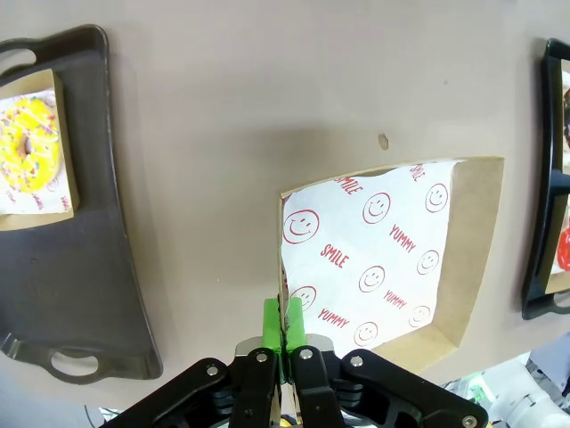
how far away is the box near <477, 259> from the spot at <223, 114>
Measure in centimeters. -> Close to 23.9 centimeters.
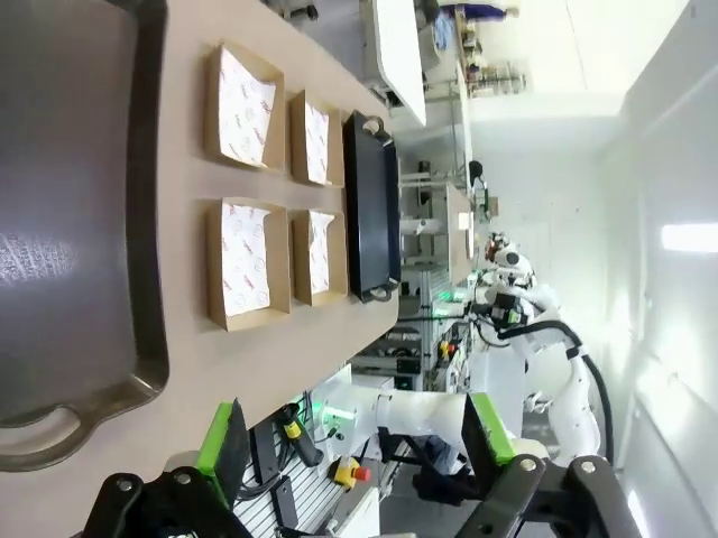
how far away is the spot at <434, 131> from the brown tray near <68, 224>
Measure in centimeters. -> Close to 424.9 centimeters.
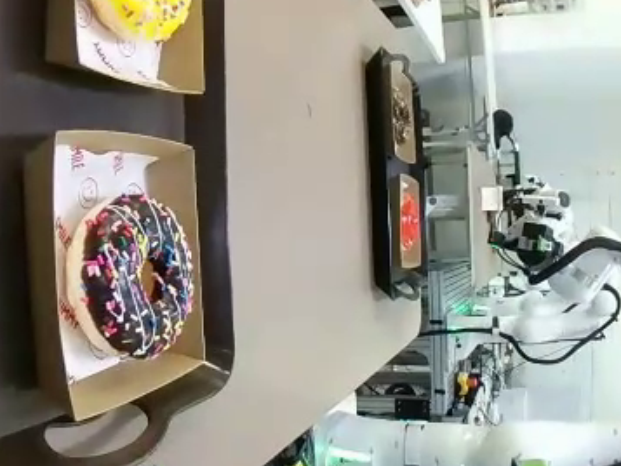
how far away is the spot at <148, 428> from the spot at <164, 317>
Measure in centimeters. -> Close to 7.1 centimeters.
